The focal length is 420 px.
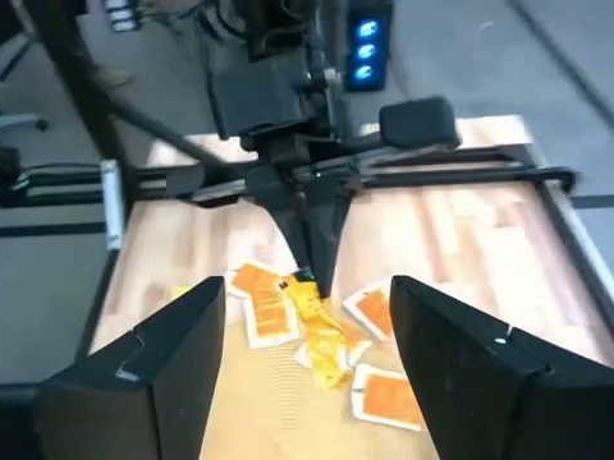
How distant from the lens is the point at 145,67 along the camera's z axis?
2.578 meters

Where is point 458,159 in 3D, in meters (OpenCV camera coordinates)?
(0.280, -0.132, 0.791)

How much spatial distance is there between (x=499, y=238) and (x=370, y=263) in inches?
8.51

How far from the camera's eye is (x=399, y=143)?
23.5 centimetres

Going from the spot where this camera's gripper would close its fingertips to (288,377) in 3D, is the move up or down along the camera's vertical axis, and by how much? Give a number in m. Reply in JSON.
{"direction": "down", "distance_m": 0.180}

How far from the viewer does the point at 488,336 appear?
2.97 inches

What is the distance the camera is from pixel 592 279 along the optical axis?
62.6cm

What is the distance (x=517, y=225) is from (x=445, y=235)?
0.395ft

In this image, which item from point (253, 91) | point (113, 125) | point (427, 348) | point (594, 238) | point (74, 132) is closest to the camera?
point (427, 348)

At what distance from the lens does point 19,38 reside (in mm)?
2991

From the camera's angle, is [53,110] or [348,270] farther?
[53,110]

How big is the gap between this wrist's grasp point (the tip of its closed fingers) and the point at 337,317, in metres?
0.512

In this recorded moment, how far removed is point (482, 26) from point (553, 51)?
493 mm

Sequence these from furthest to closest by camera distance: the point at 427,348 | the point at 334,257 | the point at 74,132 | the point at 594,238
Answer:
the point at 74,132 → the point at 594,238 → the point at 334,257 → the point at 427,348

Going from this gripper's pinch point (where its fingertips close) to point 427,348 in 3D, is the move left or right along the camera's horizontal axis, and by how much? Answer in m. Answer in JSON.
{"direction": "right", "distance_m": 0.023}

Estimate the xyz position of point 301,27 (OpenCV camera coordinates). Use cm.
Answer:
(-0.4, -12.5, 25.4)

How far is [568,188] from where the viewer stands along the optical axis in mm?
748

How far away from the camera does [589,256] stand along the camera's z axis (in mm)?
645

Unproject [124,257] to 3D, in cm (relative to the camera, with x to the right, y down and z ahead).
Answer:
(-31.3, 4.7, 68.8)

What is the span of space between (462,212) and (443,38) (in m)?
2.455

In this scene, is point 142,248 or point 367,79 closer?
point 142,248

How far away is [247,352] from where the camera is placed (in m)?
0.578

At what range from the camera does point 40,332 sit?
1501 millimetres

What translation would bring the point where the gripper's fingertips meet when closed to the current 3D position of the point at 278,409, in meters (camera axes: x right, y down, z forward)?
(-0.040, 0.212, 0.420)

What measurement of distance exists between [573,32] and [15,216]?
342.9 cm

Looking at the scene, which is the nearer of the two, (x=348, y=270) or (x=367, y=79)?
(x=348, y=270)

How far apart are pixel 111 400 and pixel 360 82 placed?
2468 millimetres
